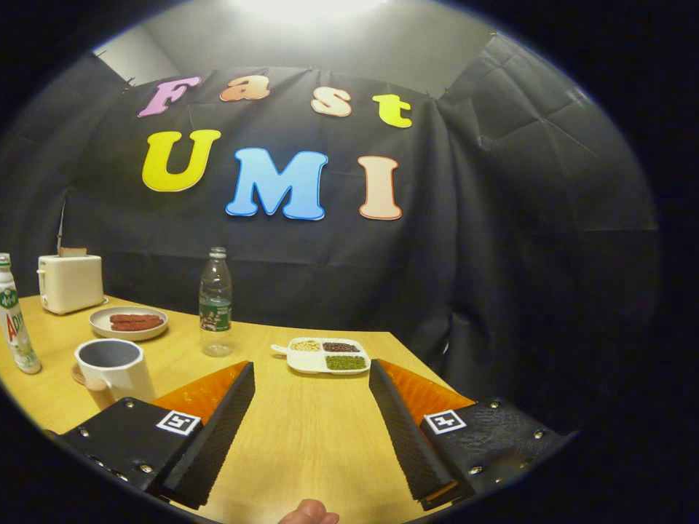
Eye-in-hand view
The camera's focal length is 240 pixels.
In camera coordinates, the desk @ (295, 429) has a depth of 20.1 centimeters.
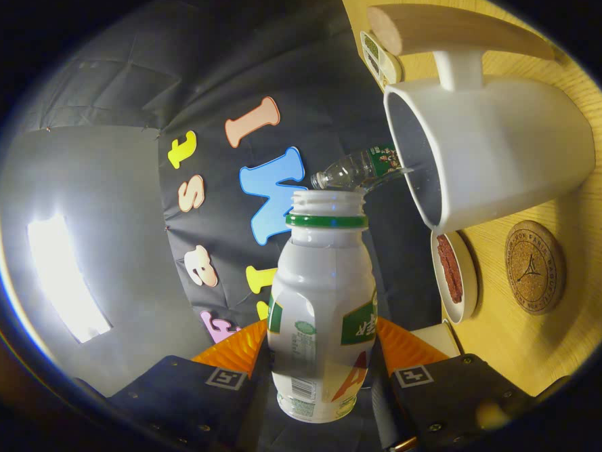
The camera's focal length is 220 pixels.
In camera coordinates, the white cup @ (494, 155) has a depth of 4.1 centimeters.
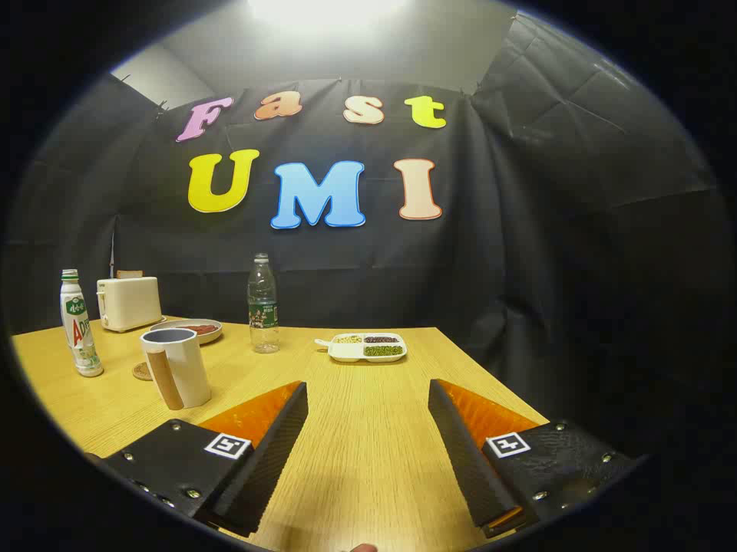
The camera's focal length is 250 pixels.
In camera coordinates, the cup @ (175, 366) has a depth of 20.3 centimeters.
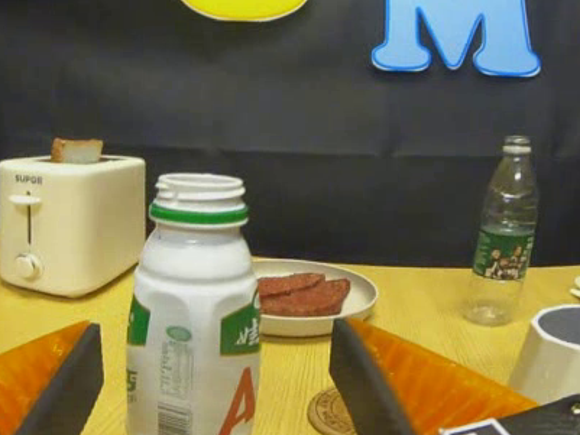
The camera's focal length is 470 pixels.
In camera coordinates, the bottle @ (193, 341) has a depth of 16.2 centimeters.
